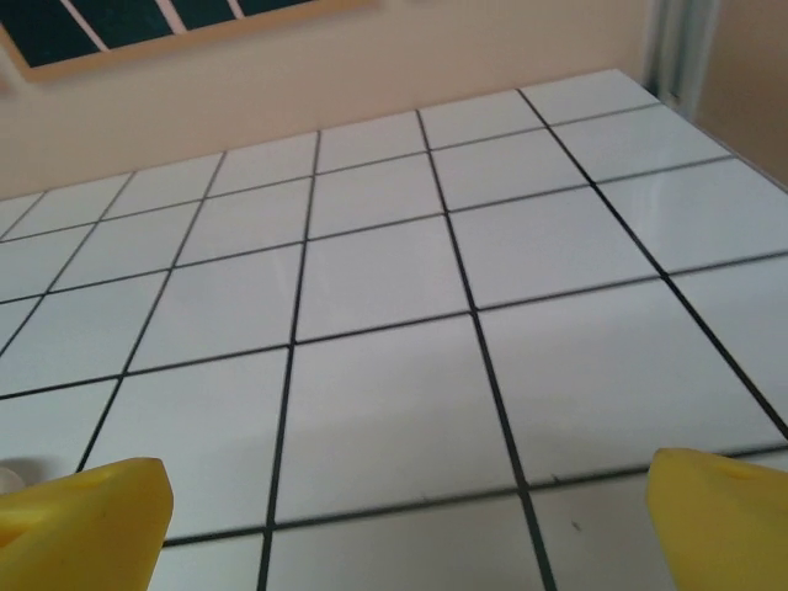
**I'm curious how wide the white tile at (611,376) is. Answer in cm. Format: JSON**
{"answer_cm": 9.6}

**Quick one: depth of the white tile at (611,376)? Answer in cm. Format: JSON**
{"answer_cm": 21.3}

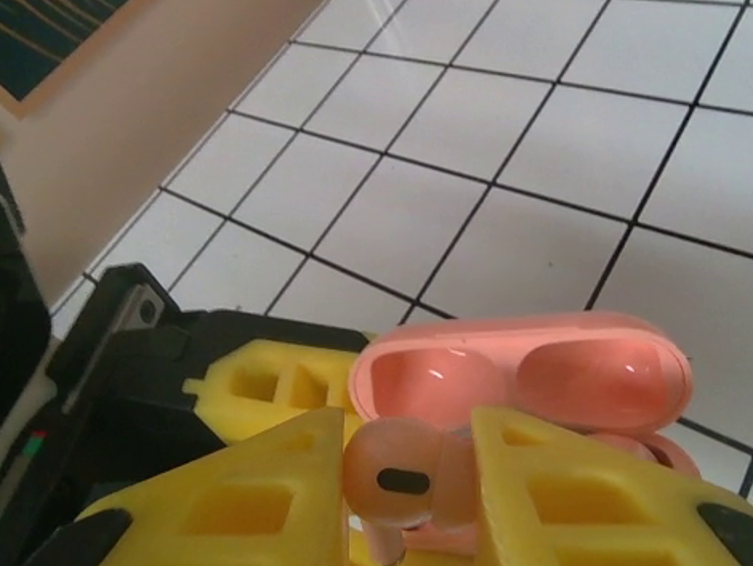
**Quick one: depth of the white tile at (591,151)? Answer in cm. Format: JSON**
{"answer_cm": 42.2}

